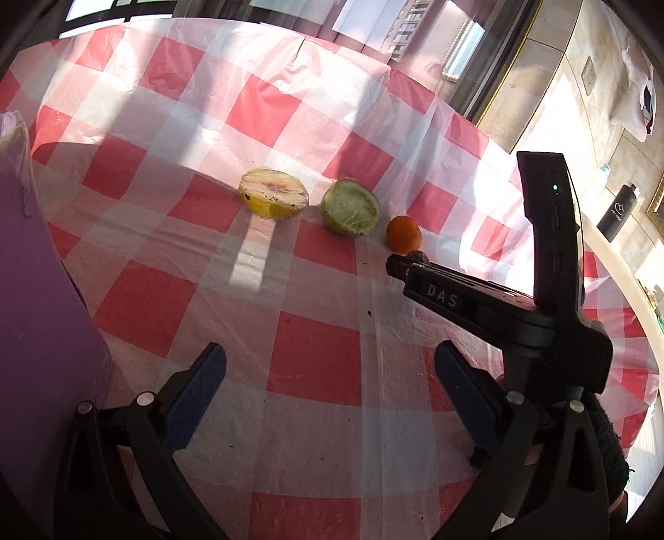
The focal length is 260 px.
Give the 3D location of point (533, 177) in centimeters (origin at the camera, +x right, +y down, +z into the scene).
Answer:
(9.7, -4.6, 8.7)

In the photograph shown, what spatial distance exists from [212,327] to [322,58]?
0.231 m

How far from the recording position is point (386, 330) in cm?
18.4

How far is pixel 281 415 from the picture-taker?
11.5 centimetres

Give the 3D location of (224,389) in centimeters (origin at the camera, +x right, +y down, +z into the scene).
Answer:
(-5.4, 5.9, 11.2)

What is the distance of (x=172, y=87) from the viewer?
157 mm

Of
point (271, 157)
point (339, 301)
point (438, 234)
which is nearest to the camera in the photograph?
point (339, 301)

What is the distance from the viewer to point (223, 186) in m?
0.217

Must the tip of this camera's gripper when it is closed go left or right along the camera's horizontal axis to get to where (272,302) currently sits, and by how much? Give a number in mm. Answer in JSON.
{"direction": "left", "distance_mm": 38}

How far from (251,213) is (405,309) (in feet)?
0.520

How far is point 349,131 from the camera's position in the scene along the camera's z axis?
21.7 centimetres

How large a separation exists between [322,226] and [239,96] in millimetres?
151

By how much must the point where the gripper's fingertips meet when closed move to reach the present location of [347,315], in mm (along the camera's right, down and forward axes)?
(12, -5, 50)

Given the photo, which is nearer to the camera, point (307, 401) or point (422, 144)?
point (307, 401)

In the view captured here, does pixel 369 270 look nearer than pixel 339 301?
No

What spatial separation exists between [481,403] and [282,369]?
10.3 cm

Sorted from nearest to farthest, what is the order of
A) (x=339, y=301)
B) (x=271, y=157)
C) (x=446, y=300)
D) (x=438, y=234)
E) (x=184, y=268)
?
(x=446, y=300) → (x=184, y=268) → (x=339, y=301) → (x=271, y=157) → (x=438, y=234)

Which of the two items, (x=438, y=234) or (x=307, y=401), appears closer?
(x=307, y=401)

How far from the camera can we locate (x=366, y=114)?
20.7 cm

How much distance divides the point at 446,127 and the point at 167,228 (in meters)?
0.280

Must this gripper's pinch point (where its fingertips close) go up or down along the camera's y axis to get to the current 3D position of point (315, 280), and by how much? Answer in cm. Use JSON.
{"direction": "up", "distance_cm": 3.0}

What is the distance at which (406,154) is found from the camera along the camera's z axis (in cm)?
23.6

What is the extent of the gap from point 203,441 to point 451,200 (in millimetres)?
323

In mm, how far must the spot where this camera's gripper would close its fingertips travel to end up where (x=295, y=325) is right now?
36

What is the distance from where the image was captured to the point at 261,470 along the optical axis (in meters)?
0.090

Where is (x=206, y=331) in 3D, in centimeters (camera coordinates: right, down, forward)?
(-7.0, 3.3, 13.0)

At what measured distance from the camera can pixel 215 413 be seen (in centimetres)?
10.2
